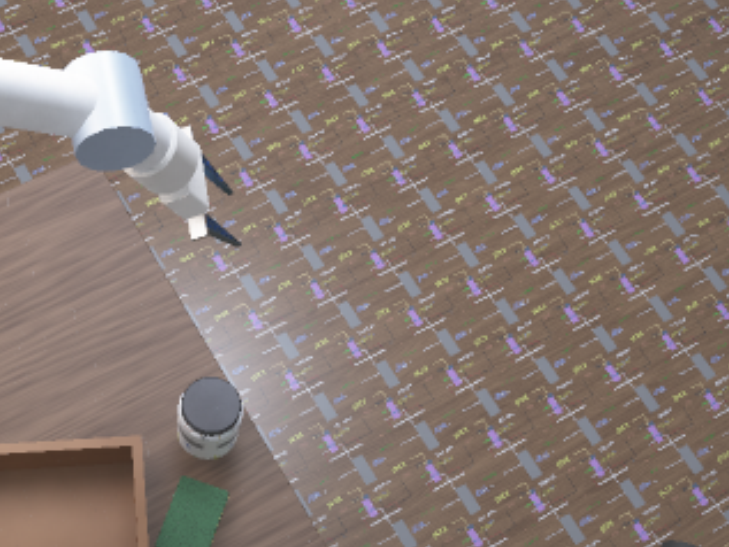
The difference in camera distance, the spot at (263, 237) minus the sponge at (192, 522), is 4.1 feet.
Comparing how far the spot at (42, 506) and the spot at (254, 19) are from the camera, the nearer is the spot at (42, 506).
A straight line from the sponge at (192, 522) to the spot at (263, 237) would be 4.3 feet long.
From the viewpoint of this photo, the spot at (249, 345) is 8.3 feet away.
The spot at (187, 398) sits 4.5 feet from the camera.
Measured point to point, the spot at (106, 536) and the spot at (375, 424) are 3.8 feet apart.
